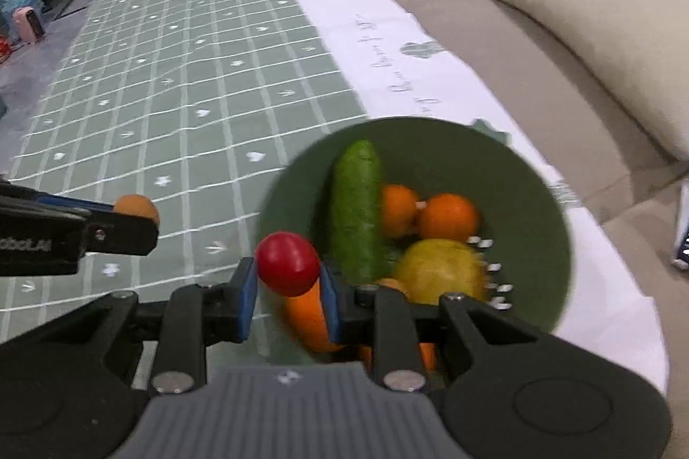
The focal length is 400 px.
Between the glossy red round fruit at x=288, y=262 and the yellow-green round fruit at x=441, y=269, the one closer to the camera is the glossy red round fruit.
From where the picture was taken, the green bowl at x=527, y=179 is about 236 mm away.
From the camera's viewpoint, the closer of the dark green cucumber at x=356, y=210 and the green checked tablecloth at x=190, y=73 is the dark green cucumber.
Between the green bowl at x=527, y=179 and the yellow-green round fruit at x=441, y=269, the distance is 93 mm.
